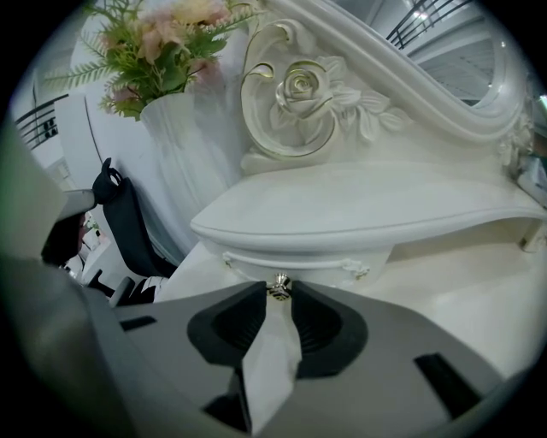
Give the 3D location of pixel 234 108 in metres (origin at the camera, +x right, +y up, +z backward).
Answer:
(-0.070, 0.184, -0.172)

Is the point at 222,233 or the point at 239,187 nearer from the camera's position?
the point at 222,233

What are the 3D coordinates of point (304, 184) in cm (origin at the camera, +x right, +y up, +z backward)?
(2.9, 3.5, -12.7)

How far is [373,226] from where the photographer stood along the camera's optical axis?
0.06 meters

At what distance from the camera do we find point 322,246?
0.07m

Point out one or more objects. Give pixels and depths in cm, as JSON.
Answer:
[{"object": "drawer", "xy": [294, 257], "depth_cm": 10.1}, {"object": "shelf", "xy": [360, 214], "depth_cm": 7.4}]

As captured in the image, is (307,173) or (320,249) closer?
(320,249)

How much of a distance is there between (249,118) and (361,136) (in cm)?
14.9

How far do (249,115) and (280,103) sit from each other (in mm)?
46

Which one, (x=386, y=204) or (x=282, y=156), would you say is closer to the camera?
(x=386, y=204)

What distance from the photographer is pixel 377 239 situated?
0.203 ft

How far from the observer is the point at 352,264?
9.7cm

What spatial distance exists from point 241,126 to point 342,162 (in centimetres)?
17.1

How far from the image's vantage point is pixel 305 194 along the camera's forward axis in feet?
0.36

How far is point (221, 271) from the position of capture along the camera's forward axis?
0.587 feet

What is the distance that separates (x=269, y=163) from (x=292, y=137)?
1.99 inches

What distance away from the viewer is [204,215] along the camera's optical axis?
0.13 metres

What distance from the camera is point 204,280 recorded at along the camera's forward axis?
17.2 centimetres
